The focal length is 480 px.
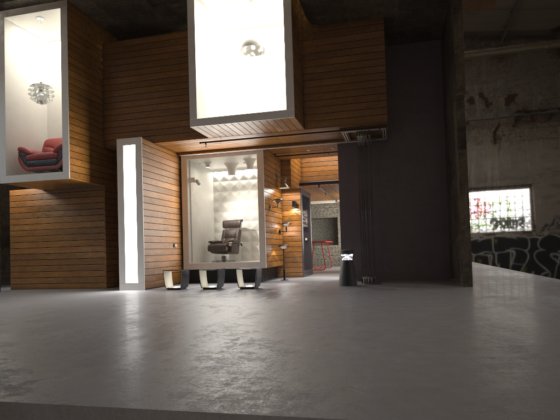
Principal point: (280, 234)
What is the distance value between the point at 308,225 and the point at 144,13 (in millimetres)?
6726

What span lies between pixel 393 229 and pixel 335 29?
4.23m

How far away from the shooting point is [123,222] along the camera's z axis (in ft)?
32.2

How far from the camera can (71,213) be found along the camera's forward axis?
1068 cm

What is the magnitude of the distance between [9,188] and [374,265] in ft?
34.0

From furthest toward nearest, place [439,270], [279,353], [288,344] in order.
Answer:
[439,270] > [288,344] > [279,353]

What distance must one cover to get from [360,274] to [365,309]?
16.6 feet

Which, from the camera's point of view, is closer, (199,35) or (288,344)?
(288,344)

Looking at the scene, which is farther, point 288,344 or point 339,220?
point 339,220

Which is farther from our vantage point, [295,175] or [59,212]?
[295,175]

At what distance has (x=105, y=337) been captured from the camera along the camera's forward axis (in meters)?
4.22

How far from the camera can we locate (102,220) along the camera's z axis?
10.5 meters

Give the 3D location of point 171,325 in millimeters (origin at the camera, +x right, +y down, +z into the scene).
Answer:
(-1079, 904, 4815)

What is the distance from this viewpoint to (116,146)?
34.5 feet

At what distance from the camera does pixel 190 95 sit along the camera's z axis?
907 cm

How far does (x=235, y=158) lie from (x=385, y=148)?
11.4 ft

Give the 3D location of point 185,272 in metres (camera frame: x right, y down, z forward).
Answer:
(-1.87, 0.75, 9.52)

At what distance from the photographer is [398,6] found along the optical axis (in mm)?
8822

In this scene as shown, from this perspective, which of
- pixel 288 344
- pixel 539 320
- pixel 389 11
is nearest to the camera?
pixel 288 344

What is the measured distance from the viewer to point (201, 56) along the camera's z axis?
935 centimetres

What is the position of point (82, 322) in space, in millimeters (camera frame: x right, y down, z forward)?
(-2128, 949, 5214)

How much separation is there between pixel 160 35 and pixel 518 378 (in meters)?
9.94

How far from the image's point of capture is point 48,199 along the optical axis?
1083 cm
